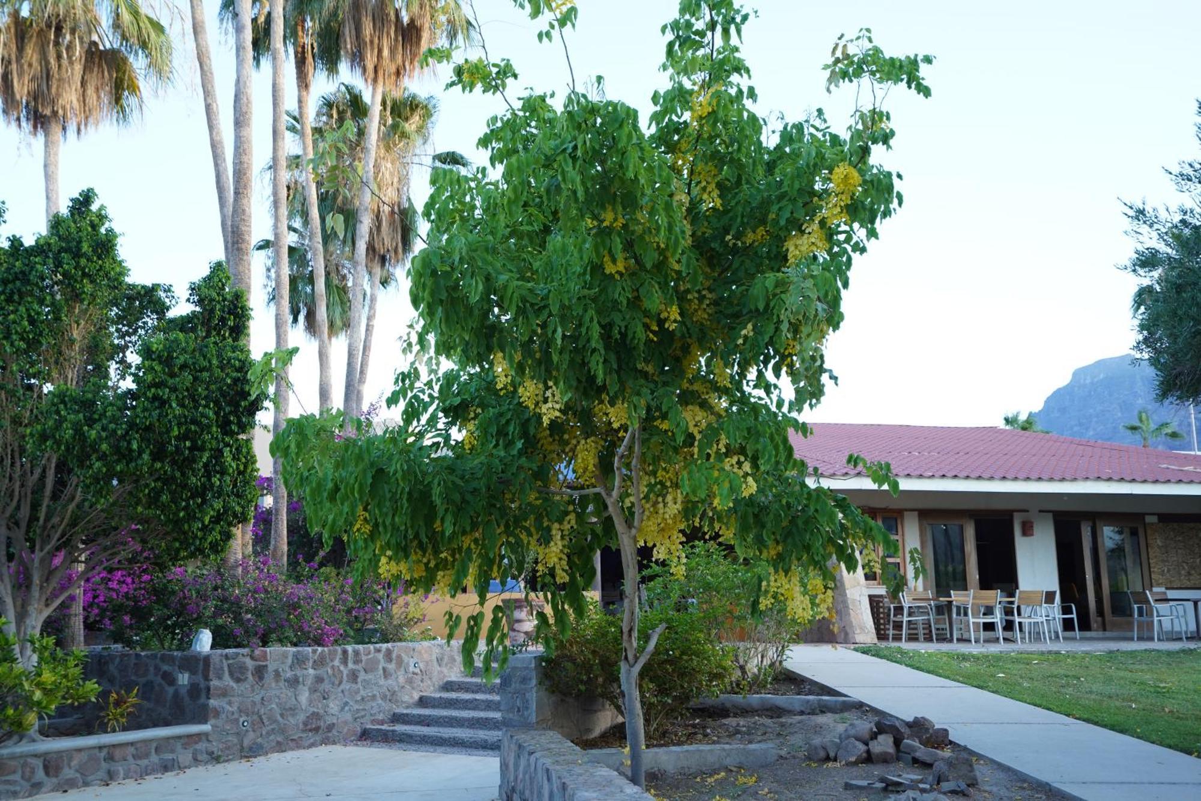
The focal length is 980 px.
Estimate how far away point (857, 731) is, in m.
6.64
